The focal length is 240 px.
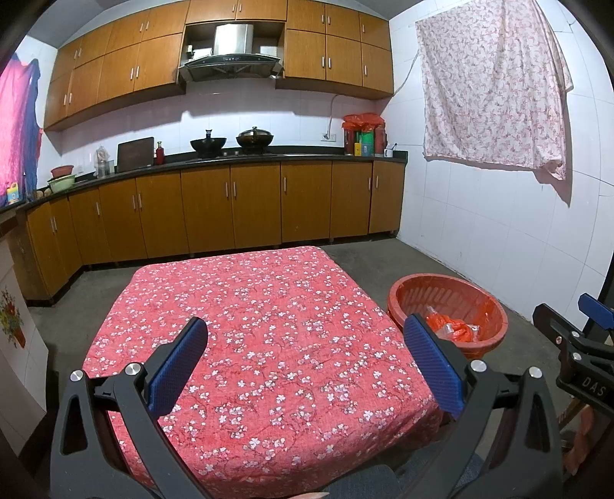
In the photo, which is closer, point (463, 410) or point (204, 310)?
point (463, 410)

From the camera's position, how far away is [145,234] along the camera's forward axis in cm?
151.8

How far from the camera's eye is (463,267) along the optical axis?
4.820ft

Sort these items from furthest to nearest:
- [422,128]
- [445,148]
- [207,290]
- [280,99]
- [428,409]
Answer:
[280,99] > [422,128] > [445,148] > [207,290] > [428,409]

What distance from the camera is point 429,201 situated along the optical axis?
1.748 meters

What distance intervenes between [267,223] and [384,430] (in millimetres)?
1710

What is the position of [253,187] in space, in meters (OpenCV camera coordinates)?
(-0.391, -0.457, 1.676)

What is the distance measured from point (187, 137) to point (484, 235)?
253.7 centimetres

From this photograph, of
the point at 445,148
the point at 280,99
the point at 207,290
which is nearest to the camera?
the point at 207,290

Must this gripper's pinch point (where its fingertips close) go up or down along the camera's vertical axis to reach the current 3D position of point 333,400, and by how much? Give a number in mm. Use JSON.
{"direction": "down", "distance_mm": 142}

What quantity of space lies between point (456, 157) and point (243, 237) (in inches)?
67.66

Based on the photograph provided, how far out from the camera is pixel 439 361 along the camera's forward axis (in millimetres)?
72

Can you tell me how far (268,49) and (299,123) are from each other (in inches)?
34.47

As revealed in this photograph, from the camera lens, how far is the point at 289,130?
208.4cm

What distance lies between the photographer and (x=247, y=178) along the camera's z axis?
163.7cm

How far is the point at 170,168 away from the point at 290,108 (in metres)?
1.276

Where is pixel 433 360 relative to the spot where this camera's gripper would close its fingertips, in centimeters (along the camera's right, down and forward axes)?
(5.1, 1.0, -5.3)

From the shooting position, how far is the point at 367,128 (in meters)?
2.043

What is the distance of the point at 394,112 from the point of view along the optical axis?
194.2 cm

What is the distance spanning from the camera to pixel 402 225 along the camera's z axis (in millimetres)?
2146

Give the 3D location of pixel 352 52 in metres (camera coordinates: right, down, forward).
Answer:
(0.422, -1.826, 1.593)

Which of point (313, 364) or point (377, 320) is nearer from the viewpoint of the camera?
point (313, 364)

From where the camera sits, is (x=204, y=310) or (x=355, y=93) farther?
(x=355, y=93)

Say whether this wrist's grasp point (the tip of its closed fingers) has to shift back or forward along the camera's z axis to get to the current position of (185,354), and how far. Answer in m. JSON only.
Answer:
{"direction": "back", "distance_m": 0.047}

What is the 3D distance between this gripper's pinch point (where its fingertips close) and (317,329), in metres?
0.256

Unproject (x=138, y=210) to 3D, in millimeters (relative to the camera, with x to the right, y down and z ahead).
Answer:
(-1271, -294, 1436)

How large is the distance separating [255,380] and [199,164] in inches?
63.42
